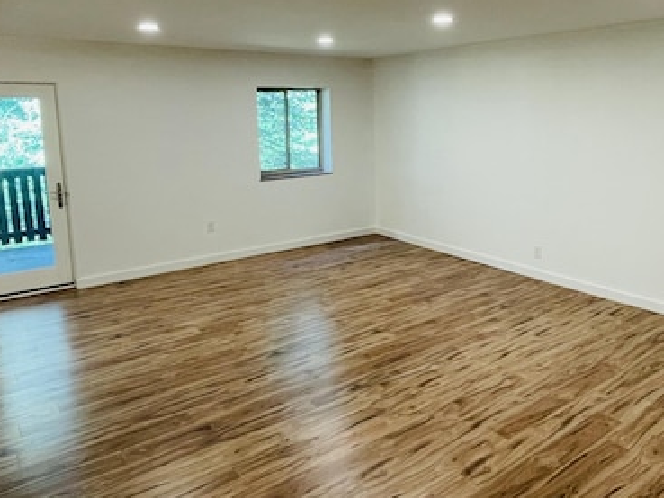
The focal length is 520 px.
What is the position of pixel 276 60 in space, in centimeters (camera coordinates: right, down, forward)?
(-65, -228, 611)

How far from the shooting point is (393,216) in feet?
23.1

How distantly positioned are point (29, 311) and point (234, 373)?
2420mm

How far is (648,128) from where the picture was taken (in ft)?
12.6

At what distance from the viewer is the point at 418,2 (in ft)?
10.1

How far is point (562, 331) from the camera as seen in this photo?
12.8 ft

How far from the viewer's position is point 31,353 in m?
4.19

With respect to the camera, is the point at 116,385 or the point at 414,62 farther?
the point at 414,62

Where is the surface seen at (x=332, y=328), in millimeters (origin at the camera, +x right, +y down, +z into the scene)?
(28, 617, 4302)

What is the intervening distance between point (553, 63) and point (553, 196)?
4.19ft

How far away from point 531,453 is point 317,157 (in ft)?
16.6

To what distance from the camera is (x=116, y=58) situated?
5307mm

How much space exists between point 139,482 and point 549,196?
4.00m

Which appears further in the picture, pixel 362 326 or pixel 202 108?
pixel 202 108

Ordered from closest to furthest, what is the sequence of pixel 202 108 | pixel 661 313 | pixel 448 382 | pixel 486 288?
pixel 448 382 < pixel 661 313 < pixel 486 288 < pixel 202 108

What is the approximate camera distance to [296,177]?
21.7 feet

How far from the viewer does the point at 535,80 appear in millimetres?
4672

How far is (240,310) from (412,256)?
90.2 inches

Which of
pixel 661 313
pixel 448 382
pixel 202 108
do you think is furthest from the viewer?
pixel 202 108

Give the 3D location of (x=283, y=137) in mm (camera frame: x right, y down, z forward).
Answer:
(-592, -1455, 6649)

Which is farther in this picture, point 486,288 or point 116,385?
point 486,288

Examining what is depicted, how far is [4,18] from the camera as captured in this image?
395cm

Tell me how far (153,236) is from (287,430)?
3.50m
